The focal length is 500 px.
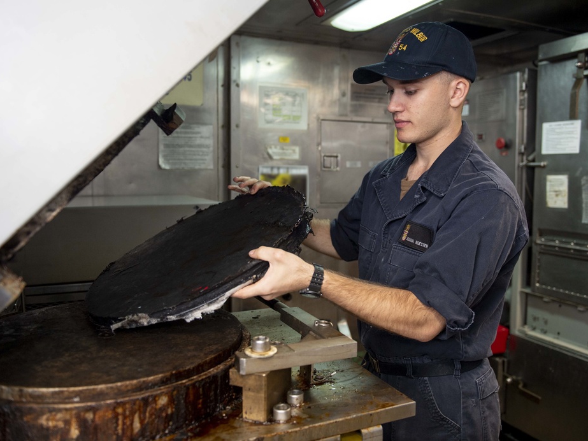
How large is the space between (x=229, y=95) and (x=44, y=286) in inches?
66.3

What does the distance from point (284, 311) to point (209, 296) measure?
44 cm

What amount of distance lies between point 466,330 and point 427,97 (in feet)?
2.36

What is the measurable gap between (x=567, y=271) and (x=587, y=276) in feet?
0.41

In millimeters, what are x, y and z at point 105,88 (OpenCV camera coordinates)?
(-310, -217, 831)

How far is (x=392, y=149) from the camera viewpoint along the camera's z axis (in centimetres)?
356

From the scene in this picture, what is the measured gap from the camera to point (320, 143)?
10.9 feet

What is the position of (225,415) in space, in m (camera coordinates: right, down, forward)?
(-0.15, 0.43, 1.12)

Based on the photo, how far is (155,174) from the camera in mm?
2902

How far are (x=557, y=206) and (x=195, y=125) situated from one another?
211 cm

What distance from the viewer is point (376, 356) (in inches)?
63.0

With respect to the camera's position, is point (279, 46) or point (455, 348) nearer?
point (455, 348)

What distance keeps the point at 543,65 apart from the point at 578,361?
1.63 m

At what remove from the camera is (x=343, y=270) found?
340 cm

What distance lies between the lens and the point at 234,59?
9.97 feet

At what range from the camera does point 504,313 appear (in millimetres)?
3248

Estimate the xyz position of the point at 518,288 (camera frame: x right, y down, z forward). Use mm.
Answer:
(1358, 410, 3012)

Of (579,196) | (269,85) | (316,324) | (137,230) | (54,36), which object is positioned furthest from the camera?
(269,85)

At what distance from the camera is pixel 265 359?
1037mm

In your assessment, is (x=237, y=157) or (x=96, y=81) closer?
(x=96, y=81)

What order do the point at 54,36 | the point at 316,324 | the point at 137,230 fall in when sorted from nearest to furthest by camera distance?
the point at 54,36, the point at 316,324, the point at 137,230

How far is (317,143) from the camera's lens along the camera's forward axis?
3.32 m

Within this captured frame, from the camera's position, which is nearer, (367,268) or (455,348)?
(455,348)
